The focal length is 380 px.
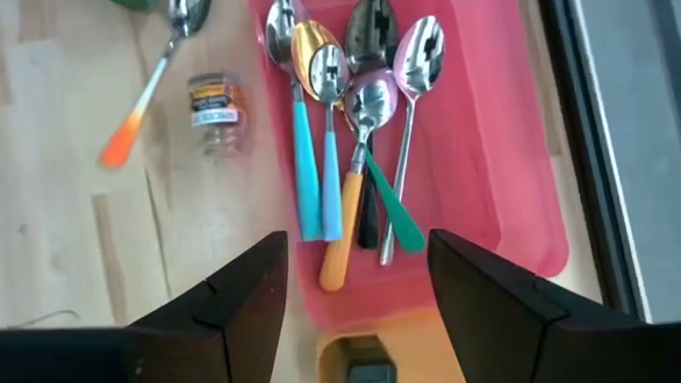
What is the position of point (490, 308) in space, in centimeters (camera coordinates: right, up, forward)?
(3.2, -2.5, 8.1)

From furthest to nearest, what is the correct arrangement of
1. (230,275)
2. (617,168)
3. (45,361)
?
(617,168), (230,275), (45,361)

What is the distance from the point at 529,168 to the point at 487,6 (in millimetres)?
147

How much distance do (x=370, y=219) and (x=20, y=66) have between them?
0.301 m

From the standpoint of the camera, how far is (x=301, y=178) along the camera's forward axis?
0.974 feet

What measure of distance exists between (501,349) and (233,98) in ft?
0.794

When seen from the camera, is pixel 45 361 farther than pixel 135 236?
No

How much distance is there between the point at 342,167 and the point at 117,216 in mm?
181

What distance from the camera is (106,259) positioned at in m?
0.289

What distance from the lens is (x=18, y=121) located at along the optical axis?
0.930ft

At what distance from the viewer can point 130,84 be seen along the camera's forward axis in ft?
0.968

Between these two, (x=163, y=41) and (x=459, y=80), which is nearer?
(x=163, y=41)

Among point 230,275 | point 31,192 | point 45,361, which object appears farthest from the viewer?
point 31,192

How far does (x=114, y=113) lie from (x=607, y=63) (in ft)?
1.377

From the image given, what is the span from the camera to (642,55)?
34.4cm

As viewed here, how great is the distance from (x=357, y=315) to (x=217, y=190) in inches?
5.92

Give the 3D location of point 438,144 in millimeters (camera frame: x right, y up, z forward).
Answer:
(84, 41, 326)

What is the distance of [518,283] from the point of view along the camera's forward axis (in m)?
0.076

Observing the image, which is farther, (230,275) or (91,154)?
(91,154)

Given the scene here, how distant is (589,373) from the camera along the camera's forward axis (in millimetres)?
55

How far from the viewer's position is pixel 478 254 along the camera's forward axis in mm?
92

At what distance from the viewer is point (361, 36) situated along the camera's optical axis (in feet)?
0.971

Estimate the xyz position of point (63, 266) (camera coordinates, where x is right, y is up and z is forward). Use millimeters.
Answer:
(-214, -58, 284)
